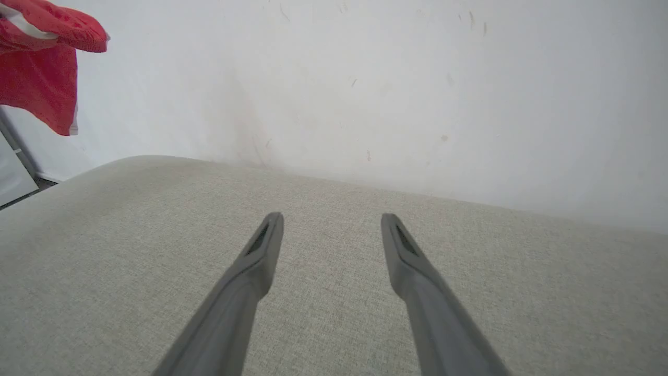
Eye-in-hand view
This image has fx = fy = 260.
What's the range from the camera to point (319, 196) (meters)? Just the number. 0.343
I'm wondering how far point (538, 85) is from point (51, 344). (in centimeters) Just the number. 55.9
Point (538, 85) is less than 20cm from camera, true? no
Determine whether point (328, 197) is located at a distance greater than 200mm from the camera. yes
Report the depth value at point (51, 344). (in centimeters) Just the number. 17.2
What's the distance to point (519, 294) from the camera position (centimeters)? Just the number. 19.5
